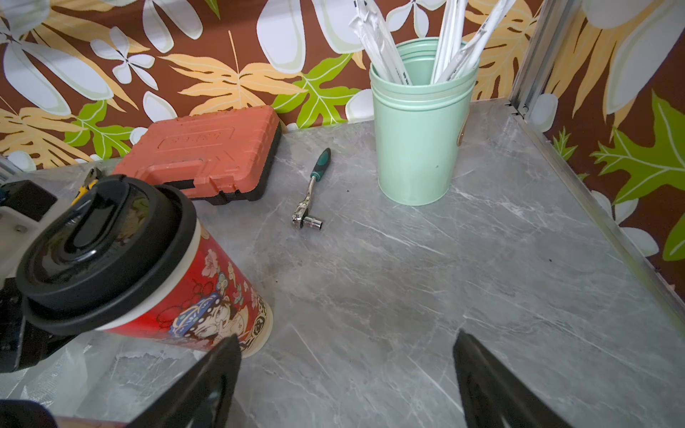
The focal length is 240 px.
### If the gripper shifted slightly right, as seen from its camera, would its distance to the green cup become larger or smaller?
smaller

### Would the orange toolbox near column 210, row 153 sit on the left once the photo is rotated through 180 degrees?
no

